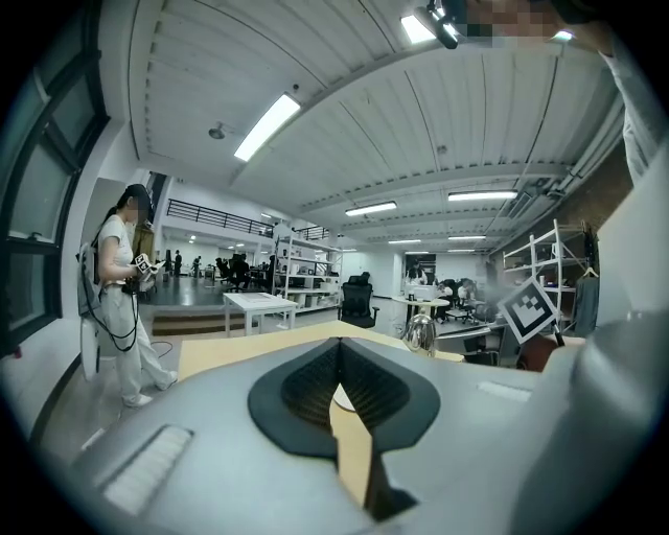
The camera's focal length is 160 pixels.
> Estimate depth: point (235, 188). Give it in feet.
Looks like 8.9 feet.
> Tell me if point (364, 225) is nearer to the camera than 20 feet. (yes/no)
Yes
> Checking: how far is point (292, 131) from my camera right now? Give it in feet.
Point (292, 131) sits about 4.6 feet away.
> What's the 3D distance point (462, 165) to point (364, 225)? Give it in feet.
The distance is about 10.7 feet.
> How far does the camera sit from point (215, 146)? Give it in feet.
5.5 feet or so.
